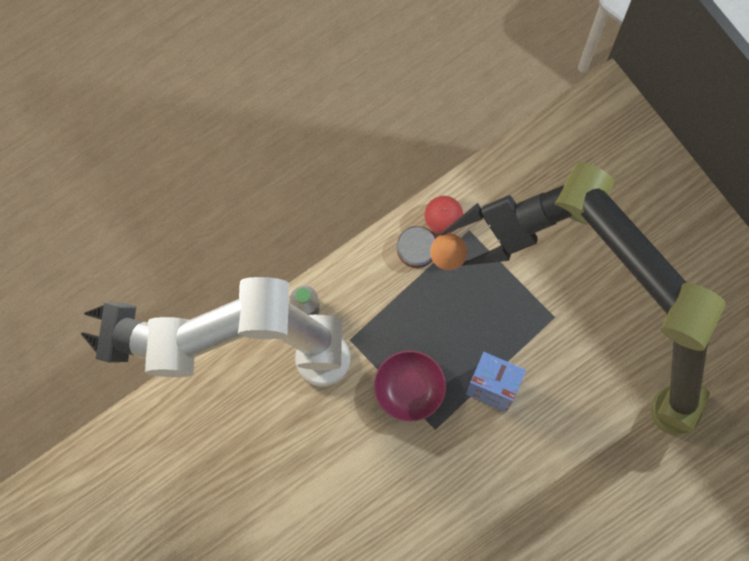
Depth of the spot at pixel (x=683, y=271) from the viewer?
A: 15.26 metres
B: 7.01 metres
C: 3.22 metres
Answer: C
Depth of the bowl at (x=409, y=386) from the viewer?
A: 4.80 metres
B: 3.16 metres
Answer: B
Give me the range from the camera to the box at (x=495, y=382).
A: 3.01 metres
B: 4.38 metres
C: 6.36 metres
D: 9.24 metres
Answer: A
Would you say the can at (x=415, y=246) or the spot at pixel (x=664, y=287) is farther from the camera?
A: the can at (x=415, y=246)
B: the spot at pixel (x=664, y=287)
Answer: A
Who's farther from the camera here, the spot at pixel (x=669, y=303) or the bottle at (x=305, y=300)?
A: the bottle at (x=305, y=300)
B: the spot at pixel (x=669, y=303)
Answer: A
